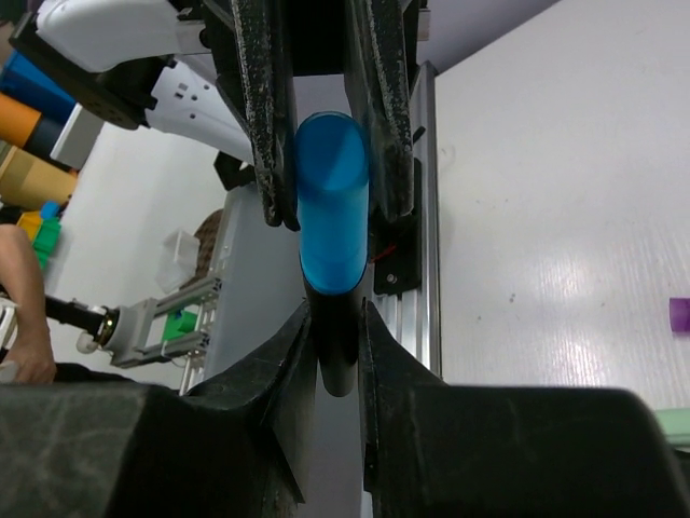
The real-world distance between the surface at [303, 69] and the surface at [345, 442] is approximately 46.5 centimetres.
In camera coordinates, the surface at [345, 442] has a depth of 50.5 centimetres.
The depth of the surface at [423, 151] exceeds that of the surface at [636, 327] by 25.7 centimetres.
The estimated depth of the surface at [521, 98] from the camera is 52.7 centimetres.
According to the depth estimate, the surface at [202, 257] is 131.6 centimetres from the camera.
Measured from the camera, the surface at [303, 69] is 13.6 centimetres away.
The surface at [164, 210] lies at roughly 236.0 centimetres from the camera.
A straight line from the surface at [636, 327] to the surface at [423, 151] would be 35.7 centimetres long.
